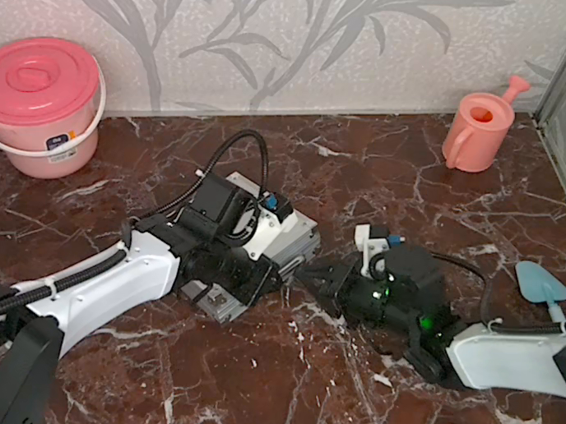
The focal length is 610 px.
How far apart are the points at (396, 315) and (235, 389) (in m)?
0.27
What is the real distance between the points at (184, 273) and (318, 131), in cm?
63.2
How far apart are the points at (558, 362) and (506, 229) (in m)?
0.60
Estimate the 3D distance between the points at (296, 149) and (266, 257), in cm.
41.6
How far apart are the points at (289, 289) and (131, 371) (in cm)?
27.9
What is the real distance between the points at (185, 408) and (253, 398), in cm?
9.9
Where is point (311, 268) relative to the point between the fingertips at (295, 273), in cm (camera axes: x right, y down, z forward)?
2.0, -1.0, -1.9
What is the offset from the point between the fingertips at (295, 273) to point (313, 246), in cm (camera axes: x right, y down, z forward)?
3.2, -3.4, 5.0
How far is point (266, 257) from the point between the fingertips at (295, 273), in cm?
10.2
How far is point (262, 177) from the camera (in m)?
0.81
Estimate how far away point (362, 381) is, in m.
0.89
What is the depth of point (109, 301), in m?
0.55
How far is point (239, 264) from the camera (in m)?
0.79
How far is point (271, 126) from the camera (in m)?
1.22
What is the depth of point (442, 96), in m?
1.26
